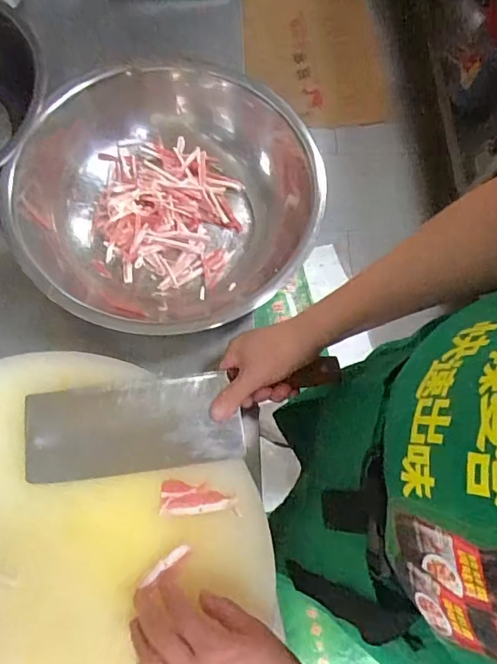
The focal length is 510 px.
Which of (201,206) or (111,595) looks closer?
(111,595)

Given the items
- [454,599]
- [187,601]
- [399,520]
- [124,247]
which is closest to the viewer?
[454,599]

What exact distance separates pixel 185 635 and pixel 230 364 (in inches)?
10.20

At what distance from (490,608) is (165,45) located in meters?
0.960

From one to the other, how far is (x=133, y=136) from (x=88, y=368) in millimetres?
349

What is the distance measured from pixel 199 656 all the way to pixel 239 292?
0.407m

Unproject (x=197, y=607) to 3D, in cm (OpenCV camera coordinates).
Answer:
(-4.6, 25.0, 46.5)

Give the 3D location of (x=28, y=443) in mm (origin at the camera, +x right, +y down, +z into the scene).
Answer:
(-228, 115, 526)

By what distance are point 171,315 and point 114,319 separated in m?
0.097

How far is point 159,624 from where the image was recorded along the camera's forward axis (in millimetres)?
448

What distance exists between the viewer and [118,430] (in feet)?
1.791

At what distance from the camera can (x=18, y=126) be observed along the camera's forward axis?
0.764m

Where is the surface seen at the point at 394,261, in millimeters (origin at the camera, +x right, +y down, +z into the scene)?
(135, -65, 475)

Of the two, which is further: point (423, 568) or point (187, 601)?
point (187, 601)

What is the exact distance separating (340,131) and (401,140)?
0.232 meters

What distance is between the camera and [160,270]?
26.40 inches

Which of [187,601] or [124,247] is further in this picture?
[124,247]

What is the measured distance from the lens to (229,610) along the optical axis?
18.28 inches

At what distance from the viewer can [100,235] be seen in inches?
27.25

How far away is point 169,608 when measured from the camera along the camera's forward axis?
1.492ft

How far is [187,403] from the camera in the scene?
554 mm

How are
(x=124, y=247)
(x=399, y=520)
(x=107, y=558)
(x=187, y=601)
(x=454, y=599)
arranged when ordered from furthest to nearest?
(x=124, y=247) → (x=107, y=558) → (x=187, y=601) → (x=399, y=520) → (x=454, y=599)

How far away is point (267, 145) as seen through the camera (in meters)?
0.755
